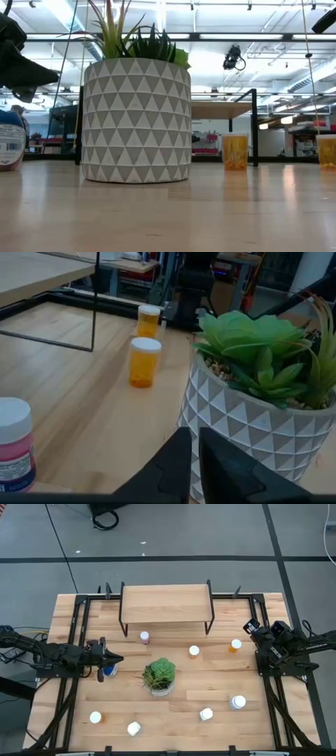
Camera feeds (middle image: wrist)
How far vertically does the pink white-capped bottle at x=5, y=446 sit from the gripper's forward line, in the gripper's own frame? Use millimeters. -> Go 50 mm down.
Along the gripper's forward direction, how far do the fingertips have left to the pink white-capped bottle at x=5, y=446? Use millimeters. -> 81 mm forward.
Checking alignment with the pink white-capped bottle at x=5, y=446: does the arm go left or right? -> My answer: left.
